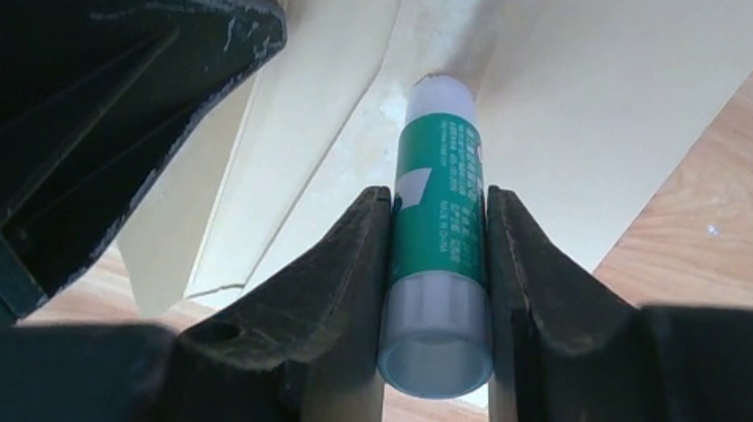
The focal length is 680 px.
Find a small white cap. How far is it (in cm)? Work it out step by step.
Location: (435, 364)
Endpoints: (435, 271), (435, 397)
Span in the image = 397 - 271 = 126 px
Real span ≈ 2.1 cm
Depth = focal length × real span / span in the image = 680 × 2.1 / 126 = 11.3 cm
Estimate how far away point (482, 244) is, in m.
0.128
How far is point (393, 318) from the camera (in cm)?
11.2
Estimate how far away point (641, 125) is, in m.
0.174
